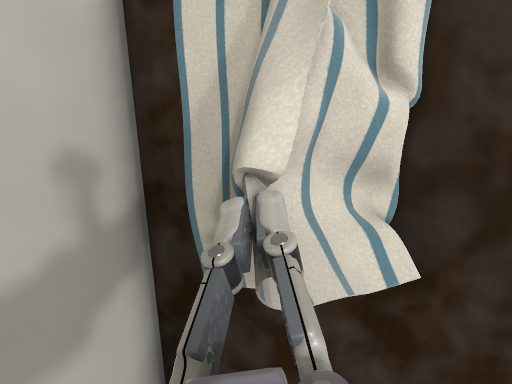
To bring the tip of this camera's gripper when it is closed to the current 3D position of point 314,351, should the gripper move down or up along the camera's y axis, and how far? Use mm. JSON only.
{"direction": "down", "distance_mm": 22}

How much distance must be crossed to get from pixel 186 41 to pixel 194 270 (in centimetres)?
22.4

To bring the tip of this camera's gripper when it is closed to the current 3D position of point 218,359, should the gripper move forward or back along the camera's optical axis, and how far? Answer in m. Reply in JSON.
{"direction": "back", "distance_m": 0.044}

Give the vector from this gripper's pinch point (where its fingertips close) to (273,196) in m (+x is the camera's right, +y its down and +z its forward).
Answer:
(0.008, -0.013, 0.002)

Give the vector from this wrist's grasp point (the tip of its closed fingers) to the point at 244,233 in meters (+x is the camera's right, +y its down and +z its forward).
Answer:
(-0.004, 0.001, -0.010)

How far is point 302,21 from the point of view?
0.520 ft

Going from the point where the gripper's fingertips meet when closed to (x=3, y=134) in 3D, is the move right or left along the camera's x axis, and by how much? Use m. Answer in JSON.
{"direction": "left", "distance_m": 0.167}

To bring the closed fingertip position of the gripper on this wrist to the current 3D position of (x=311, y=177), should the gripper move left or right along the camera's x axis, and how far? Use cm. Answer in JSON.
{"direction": "right", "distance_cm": 4.0}

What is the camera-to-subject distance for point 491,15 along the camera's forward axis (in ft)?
0.62

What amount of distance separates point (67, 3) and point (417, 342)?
1.311 ft

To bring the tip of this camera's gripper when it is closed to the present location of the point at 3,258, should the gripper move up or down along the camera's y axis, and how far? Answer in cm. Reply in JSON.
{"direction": "down", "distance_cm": 3.0}

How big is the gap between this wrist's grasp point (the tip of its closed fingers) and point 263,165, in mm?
28

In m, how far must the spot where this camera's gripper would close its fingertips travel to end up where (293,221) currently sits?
0.07

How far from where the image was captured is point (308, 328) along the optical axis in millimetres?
72

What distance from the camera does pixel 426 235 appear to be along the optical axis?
0.767 feet

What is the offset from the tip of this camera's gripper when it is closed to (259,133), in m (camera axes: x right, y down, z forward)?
(0.002, -0.042, 0.010)

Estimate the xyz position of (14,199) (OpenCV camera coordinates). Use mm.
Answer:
(-168, 5, 207)

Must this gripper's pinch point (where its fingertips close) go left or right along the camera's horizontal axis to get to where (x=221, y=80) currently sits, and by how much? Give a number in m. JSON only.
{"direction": "left", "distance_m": 0.029}

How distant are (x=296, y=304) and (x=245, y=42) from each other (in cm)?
22.4

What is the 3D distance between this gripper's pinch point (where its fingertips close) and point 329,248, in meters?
0.09
